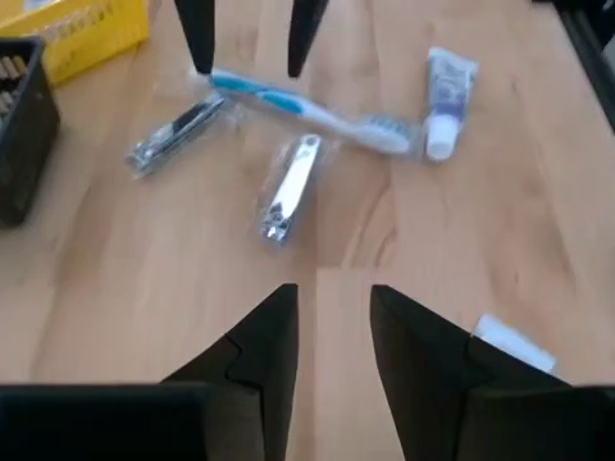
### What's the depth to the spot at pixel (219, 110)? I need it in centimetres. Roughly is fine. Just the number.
28

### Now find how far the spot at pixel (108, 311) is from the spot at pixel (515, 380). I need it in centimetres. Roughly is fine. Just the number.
20

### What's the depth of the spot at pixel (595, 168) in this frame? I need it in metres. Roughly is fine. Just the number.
0.26

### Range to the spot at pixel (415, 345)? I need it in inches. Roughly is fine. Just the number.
3

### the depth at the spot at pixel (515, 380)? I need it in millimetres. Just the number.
59

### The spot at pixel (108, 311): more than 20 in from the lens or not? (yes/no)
No.

